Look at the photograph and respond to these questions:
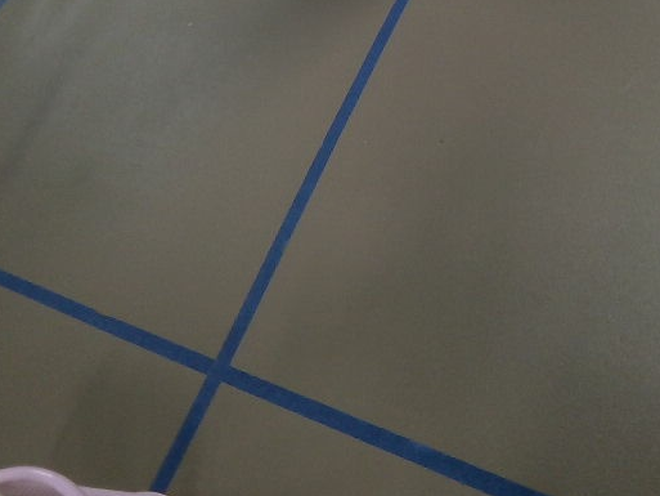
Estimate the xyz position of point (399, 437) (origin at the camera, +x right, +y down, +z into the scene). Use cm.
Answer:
(3.6, 9.8, 31.1)

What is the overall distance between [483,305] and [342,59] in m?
0.215

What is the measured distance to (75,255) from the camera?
42.2 centimetres

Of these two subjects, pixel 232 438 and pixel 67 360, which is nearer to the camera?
pixel 232 438

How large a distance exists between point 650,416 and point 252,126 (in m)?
0.308

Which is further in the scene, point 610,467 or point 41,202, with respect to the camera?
point 41,202

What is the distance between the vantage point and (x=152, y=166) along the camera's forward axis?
17.26 inches

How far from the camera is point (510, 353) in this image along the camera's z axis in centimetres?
31.4

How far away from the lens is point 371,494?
0.303m

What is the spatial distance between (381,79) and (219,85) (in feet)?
0.418

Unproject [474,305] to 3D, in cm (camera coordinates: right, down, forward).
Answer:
(8.1, 3.2, 33.0)

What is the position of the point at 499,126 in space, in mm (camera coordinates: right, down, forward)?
(109, -78, 374)

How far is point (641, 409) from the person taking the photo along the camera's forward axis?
0.937 ft

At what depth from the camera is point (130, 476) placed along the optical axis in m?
0.342

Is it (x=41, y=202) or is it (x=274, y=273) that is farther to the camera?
(x=41, y=202)

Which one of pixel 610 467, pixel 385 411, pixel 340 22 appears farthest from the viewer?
pixel 340 22

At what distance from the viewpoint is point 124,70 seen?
49.3cm

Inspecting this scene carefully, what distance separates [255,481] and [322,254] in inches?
5.26

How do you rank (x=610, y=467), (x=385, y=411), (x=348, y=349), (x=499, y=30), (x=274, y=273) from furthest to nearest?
(x=499, y=30)
(x=274, y=273)
(x=348, y=349)
(x=385, y=411)
(x=610, y=467)

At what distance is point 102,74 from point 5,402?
26.5 cm

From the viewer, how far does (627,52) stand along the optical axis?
37.2 cm

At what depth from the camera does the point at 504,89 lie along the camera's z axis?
385mm

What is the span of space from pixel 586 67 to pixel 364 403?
0.256 metres
